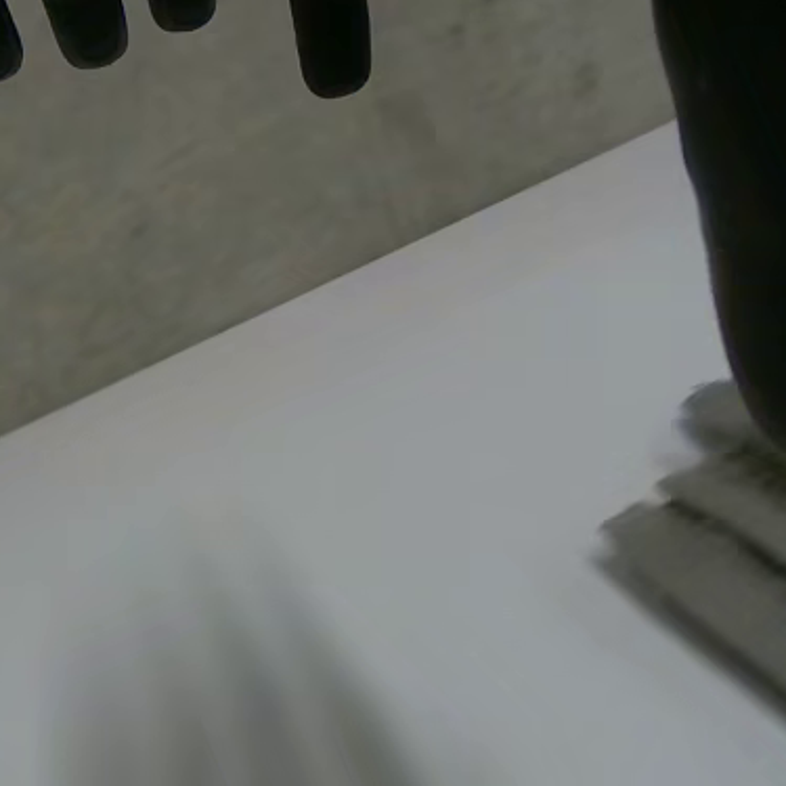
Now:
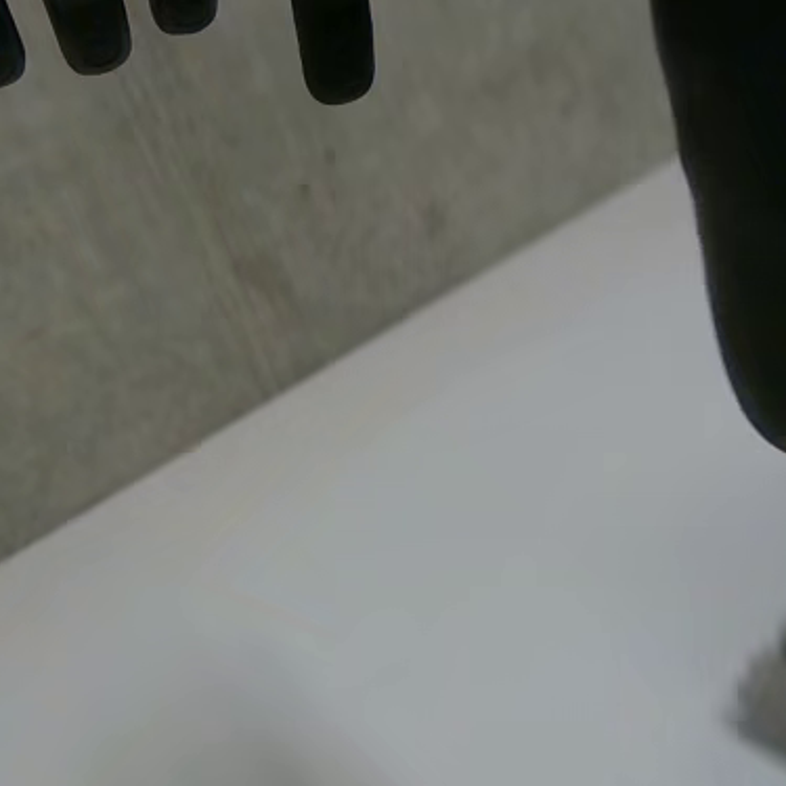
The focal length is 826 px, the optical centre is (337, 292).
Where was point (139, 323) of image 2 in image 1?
[283, 154]
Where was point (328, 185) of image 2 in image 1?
[481, 30]
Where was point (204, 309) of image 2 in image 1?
[347, 146]
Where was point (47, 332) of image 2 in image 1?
[195, 152]
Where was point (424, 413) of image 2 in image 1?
[573, 259]
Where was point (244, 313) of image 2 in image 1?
[386, 155]
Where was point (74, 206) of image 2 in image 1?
[230, 26]
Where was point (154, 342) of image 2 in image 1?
[296, 174]
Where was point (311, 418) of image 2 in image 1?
[449, 261]
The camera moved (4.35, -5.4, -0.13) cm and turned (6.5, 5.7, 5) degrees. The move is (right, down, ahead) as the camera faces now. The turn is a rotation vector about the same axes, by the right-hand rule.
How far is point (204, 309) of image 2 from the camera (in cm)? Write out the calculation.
Same point in image 1: (347, 146)
Lens distortion: small
With the camera's turn undone = (347, 146) rotated by (-6.5, -5.7, -5) degrees = (256, 244)
Shift in y = 244 - 309 = -65 px
Pixels from centre = 244 - 292 = -48 px
Depth = (focal length × move down - pixels from centre × move ahead) / shift = (826 × (-5.4) - (-48) × (-0.13)) / (-65) = (-4460.4 - 6.24) / (-65) = -4466.64 / (-65) = 68.7 cm
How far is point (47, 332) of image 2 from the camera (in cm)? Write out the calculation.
Same point in image 1: (195, 152)
Lens distortion: small
With the camera's turn undone = (195, 152) rotated by (-6.5, -5.7, -5) degrees = (103, 261)
Shift in y = 261 - 332 = -71 px
Pixels from centre = 261 - 292 = -31 px
Depth = (focal length × move down - pixels from centre × move ahead) / shift = (826 × (-5.4) - (-31) × (-0.13)) / (-71) = (-4460.4 - 4.03) / (-71) = -4464.43 / (-71) = 62.9 cm
